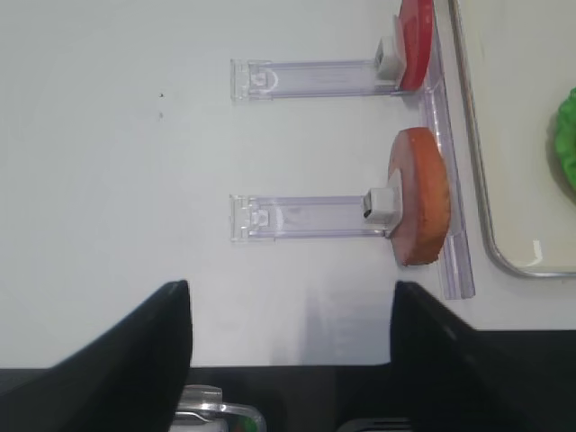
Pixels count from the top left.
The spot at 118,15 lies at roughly 41.7 cm from the camera.
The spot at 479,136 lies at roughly 37.1 cm from the camera.
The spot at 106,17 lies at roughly 41.6 cm from the camera.
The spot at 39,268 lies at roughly 34.9 cm from the camera.
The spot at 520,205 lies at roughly 35.8 cm from the camera.
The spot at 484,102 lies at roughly 38.5 cm from the camera.
